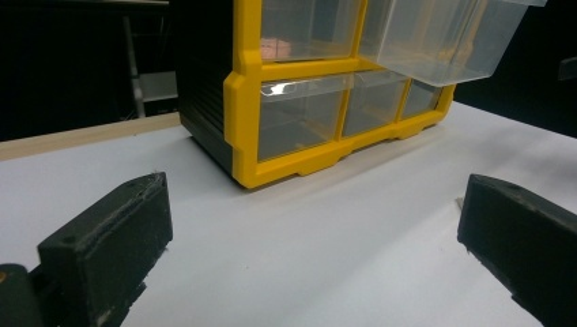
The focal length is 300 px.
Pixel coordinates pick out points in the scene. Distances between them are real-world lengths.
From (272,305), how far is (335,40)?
0.231 metres

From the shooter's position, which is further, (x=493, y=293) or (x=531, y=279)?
(x=493, y=293)

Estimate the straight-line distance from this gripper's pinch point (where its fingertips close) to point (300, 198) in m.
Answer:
0.181

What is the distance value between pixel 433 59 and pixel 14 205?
38.6cm

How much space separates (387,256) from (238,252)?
0.388 ft

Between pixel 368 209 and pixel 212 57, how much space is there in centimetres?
19.9

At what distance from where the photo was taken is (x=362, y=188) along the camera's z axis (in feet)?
1.035

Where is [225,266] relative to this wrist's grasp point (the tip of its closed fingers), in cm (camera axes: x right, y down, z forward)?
(-5.6, 6.9, 10.1)

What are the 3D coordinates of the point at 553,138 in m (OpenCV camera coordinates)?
(0.451, -0.042, 0.496)

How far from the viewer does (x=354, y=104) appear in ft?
1.125

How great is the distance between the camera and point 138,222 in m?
0.069

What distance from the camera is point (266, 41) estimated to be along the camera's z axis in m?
0.236

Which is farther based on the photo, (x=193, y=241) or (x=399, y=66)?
(x=399, y=66)

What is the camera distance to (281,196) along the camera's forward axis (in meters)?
0.290

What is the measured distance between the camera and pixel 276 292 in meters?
0.200

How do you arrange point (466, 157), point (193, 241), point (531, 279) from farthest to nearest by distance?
point (466, 157)
point (193, 241)
point (531, 279)

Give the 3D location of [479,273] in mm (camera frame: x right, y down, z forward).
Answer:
(152, 87, 231)

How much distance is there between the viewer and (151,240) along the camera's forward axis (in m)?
0.075

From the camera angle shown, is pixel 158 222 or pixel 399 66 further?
pixel 399 66

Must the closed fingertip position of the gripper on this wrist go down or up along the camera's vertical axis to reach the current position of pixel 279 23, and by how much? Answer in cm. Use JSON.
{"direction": "up", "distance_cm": 11.9}

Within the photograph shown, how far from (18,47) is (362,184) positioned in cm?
127.9

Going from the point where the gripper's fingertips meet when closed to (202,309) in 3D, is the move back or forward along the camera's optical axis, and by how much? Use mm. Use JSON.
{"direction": "forward", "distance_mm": 71}

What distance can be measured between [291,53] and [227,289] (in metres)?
0.194

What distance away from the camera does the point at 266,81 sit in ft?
0.786

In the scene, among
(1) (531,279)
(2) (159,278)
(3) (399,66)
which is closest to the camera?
(1) (531,279)

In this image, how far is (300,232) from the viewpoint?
25.1 cm

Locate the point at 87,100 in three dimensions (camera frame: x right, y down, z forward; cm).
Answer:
(-82.6, -26.0, 121.1)
